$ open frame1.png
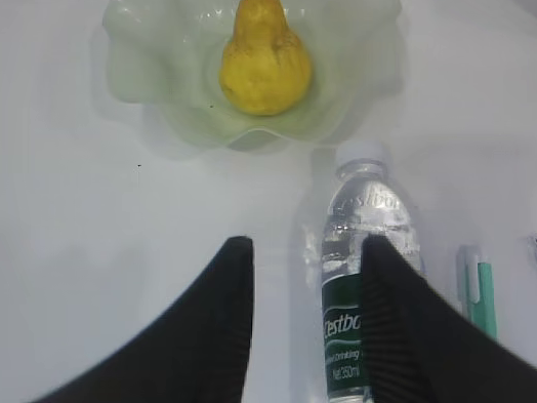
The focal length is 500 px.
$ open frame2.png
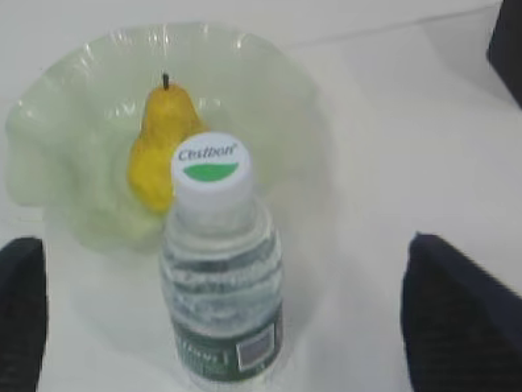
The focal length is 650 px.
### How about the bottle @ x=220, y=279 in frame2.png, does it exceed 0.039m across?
Yes

